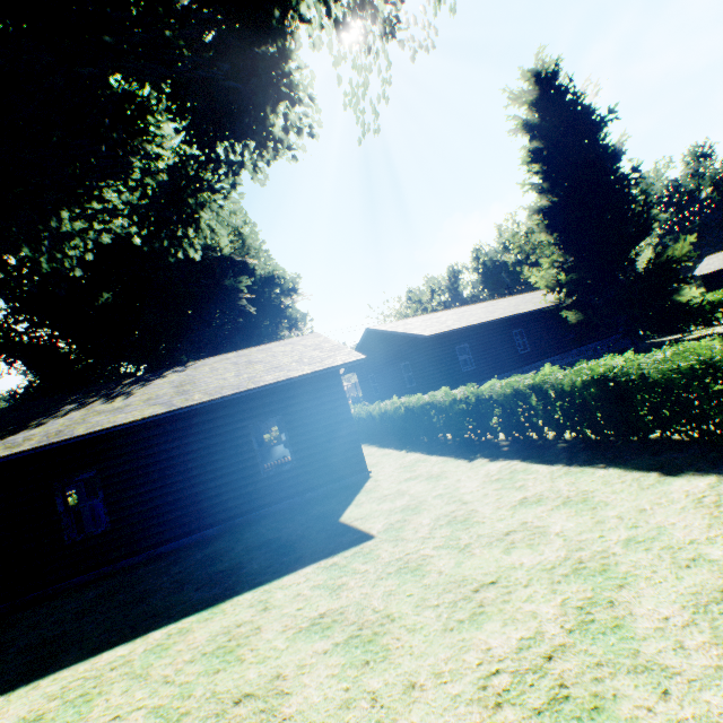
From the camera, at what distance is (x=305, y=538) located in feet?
25.6

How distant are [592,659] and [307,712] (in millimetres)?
2581

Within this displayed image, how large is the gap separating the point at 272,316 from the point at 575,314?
75.5 ft

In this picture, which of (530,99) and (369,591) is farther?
(530,99)

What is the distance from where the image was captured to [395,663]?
11.9ft

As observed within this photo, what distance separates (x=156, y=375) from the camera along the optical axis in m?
14.0

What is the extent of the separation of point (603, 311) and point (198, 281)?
25.8 m

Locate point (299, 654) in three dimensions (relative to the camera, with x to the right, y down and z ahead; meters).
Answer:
(-0.71, 3.39, 4.18)

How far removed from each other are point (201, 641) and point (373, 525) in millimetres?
3437

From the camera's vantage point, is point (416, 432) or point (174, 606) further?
point (416, 432)

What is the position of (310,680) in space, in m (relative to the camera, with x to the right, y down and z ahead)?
(-0.53, 3.30, 3.74)

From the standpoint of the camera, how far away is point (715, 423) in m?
5.95

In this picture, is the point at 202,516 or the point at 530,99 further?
the point at 530,99

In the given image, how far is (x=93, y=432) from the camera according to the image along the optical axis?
8648 mm

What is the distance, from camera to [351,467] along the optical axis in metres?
11.3

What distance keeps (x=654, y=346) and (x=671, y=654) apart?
26681 millimetres

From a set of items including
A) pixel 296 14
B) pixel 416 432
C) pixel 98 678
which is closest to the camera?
pixel 98 678

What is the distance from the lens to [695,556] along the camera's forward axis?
3881mm

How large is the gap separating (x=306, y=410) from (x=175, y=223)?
621 centimetres

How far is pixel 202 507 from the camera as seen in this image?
33.3ft

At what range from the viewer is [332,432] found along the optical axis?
37.2 feet

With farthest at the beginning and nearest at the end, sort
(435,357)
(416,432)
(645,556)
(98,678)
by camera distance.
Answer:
(435,357) > (416,432) > (98,678) > (645,556)

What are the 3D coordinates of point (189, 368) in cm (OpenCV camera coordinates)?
(-671, 29, 1408)
